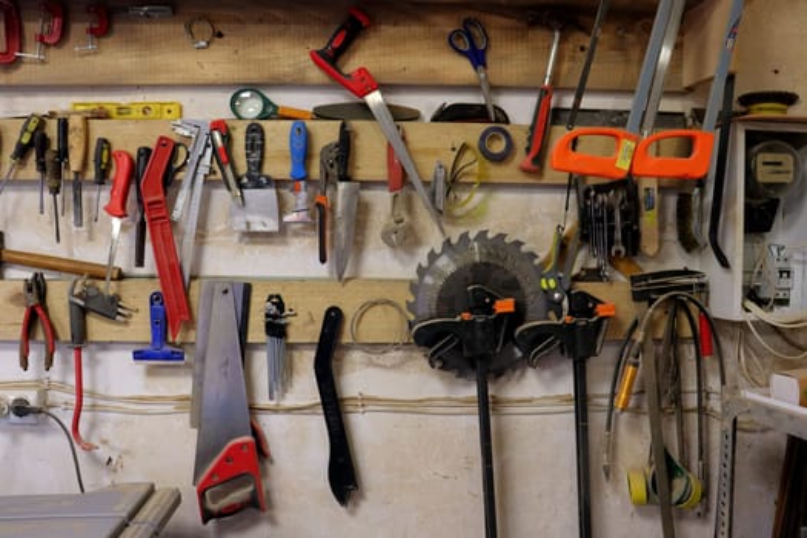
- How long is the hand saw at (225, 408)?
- ~0.49 metres
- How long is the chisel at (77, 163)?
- ~0.23 metres
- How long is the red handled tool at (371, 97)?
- ~0.47 metres
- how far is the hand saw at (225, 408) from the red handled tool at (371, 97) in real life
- ~0.71 metres
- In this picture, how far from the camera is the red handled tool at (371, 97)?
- ~1.30 metres
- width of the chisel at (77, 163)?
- ~0.03 metres
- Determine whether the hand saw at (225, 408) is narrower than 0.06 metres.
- no
